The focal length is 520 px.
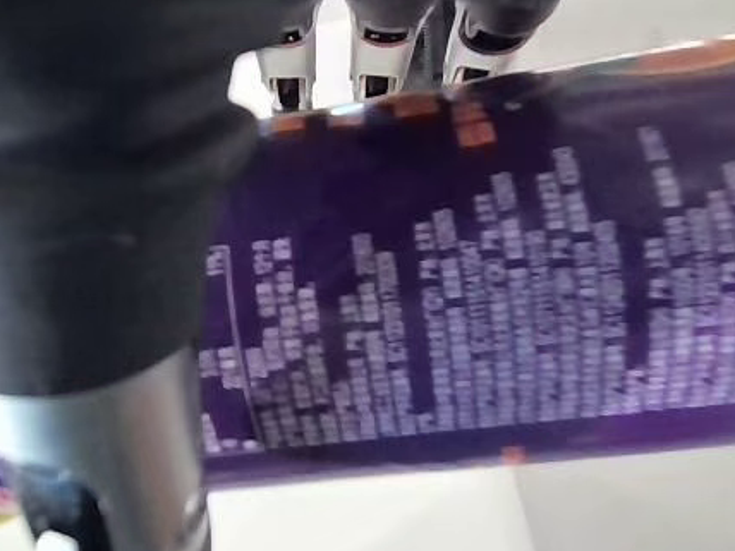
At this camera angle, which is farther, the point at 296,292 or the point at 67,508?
the point at 296,292

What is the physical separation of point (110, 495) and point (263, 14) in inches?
2.43

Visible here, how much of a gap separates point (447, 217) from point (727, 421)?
0.192 ft

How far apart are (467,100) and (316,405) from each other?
5.9 centimetres

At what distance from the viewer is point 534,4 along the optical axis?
8.9cm

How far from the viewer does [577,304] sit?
8.7 cm

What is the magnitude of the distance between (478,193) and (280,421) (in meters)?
0.050

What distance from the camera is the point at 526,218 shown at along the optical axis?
0.086m

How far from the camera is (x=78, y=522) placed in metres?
0.064

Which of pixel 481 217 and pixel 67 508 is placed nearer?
pixel 67 508

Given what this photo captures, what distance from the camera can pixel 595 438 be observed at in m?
0.095

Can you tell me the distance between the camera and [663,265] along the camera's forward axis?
0.087m

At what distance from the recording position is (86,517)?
0.210ft

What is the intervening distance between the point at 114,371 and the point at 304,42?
0.107 m

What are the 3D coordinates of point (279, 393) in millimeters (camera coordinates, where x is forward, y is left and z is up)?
(86, 15, -20)

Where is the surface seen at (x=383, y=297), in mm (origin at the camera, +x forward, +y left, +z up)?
(85, -2, -4)

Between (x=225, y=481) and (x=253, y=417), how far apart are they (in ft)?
0.051

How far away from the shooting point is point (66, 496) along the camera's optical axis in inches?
2.45

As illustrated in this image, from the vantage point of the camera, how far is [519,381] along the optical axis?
9.0 cm

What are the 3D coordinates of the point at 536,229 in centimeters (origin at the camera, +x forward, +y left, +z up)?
(8.6, -2.6, 0.7)

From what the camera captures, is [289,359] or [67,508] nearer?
[67,508]
